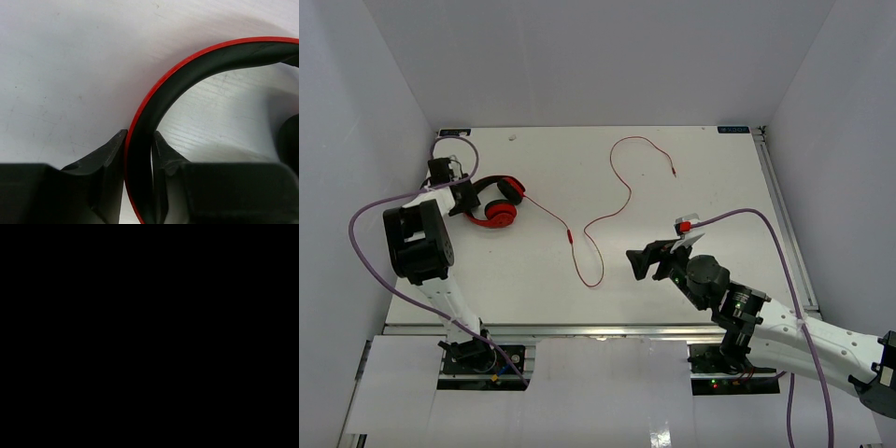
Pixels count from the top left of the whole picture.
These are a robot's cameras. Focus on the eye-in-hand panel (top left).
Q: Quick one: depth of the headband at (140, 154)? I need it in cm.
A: 13.8 cm
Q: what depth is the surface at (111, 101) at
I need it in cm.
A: 14.4 cm
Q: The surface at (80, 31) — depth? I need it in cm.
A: 12.9 cm
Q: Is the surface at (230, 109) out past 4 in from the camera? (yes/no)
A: yes
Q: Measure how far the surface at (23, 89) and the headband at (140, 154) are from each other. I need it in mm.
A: 101 mm
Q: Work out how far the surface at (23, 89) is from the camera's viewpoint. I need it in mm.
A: 137 mm
